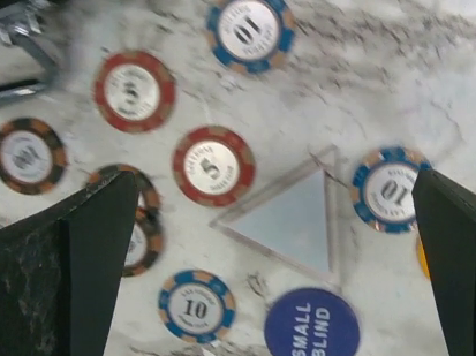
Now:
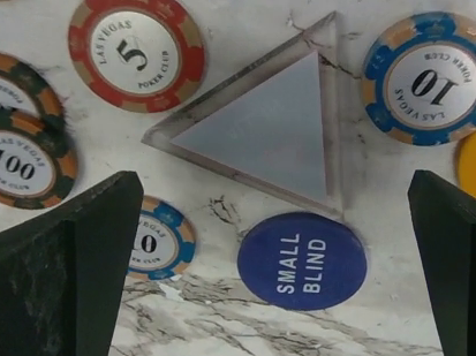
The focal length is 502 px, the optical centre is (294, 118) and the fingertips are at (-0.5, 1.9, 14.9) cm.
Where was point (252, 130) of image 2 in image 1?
[281, 220]
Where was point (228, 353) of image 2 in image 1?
out of view
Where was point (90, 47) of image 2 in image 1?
[185, 163]
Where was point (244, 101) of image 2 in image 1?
[276, 201]
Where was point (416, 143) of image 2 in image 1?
[388, 232]
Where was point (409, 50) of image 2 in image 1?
[379, 168]
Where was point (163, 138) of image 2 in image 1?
[222, 225]
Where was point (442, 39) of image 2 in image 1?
[398, 162]
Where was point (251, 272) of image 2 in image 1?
[274, 338]
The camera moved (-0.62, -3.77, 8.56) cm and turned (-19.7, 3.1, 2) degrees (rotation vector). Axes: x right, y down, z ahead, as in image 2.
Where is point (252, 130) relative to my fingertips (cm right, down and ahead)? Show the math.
In image 1: (281, 220)
Lens distortion: small
Corrected for the turn = (281, 220) rotated by (19.7, -3.1, -2) degrees = (254, 46)
Disparity in y = 46 - 130 = -84 px
Pixels from centre = 46 - 118 = -72 px
Depth = (focal length * move down - pixels from centre * move ahead) / disparity = (502 * (-3.77) - (-72) * 8.56) / (-84) = (-1892.54 - (-616.32)) / (-84) = -1276.22 / (-84) = 15.2 cm
Right of the camera = (x - centre x) * depth / focal length = (252 - 294) * 15.2 / 502 = -1.3 cm
Down from the camera = (y - centre y) * depth / focal length = (130 - 118) * 15.2 / 502 = 0.4 cm
From the fingertips = (right, down, depth) - fingertips = (-1.3, 0.4, 15.2) - (-0.5, 1.9, 14.9) = (-0.8, -1.5, 0.3) cm
If I closed now, would that point be between the fingertips? maybe
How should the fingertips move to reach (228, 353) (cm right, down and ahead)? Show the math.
In image 1: out of view, so can't triangulate
Depth ≈ 21.9 cm
Right of the camera = (x - centre x) * depth / focal length = (228 - 294) * 21.9 / 502 = -2.9 cm
Down from the camera = (y - centre y) * depth / focal length = (353 - 118) * 21.9 / 502 = 10.3 cm
From the fingertips = (right, down, depth) - fingertips = (-2.9, 10.3, 21.9) - (-0.5, 1.9, 14.9) = (-2.4, 8.4, 7.0) cm
If I closed now, would that point be between the fingertips? no
